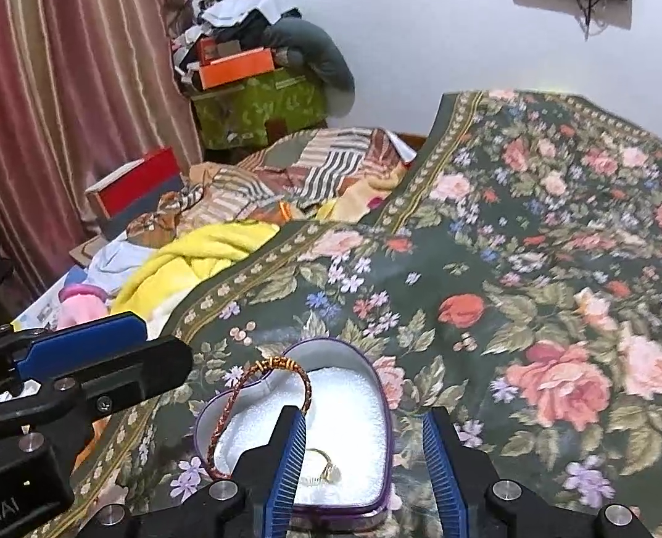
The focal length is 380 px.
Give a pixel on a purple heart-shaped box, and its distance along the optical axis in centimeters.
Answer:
(384, 460), 15.0 centimeters

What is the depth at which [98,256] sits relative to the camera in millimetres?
728

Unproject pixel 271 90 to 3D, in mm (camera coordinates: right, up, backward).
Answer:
(-245, 719, -1397)

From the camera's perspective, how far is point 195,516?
0.206 feet

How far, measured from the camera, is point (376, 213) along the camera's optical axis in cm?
49.0

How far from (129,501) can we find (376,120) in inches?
66.31

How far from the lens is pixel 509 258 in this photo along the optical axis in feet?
0.961

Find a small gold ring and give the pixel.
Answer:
(321,465)

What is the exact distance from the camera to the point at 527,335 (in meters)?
0.199

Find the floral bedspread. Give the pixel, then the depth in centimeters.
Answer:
(587, 300), 21.5 centimeters

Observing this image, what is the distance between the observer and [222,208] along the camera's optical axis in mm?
767

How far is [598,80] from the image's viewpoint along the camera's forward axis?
3.136 ft

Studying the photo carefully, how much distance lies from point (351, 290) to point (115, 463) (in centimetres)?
21.9

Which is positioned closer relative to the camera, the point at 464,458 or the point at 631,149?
the point at 464,458

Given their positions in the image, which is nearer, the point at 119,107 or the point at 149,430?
the point at 149,430

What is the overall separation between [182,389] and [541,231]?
0.443 metres

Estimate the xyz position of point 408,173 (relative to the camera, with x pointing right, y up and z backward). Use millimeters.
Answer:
(110, 141, -539)

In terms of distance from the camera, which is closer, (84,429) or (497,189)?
(84,429)

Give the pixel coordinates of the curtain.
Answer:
(32, 71)

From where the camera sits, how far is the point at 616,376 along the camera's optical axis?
17.1 cm

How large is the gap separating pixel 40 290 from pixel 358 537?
174.0cm
